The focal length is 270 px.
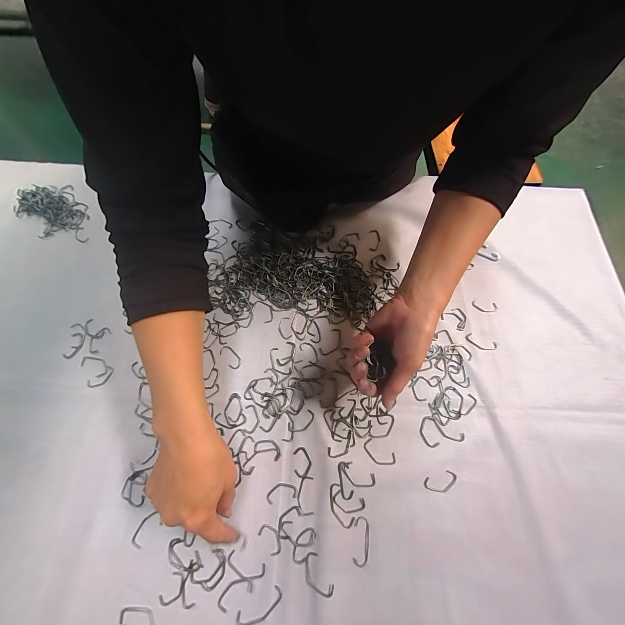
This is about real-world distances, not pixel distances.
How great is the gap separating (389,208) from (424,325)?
0.26 metres

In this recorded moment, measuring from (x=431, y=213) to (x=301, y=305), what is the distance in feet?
0.67

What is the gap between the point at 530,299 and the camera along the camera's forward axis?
1.314ft

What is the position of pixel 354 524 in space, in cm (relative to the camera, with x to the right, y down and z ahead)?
(4.7, 23.3, 29.8)

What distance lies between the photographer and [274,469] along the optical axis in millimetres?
319

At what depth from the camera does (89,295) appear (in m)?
0.40

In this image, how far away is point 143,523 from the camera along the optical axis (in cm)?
29.8

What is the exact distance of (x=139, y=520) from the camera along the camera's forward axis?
299 millimetres

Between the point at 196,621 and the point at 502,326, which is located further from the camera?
the point at 502,326

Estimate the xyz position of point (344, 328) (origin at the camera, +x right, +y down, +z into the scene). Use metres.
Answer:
(0.046, 0.022, 0.387)

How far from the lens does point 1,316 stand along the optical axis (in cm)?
39.2

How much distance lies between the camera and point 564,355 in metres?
0.37

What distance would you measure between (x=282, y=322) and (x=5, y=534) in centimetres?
37.5

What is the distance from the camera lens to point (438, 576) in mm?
280

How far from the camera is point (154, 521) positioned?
0.979ft

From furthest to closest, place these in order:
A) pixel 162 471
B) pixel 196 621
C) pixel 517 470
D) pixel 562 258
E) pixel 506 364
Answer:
1. pixel 562 258
2. pixel 506 364
3. pixel 517 470
4. pixel 196 621
5. pixel 162 471

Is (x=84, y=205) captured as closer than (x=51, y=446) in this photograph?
No

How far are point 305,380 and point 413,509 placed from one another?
0.611 ft

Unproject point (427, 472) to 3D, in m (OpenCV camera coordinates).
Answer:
(0.135, 0.188, 0.319)

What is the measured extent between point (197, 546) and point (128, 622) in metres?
0.08

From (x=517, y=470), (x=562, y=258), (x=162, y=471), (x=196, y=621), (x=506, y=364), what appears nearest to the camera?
(x=162, y=471)

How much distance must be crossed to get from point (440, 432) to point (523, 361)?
157 mm

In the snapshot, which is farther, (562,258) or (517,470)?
(562,258)
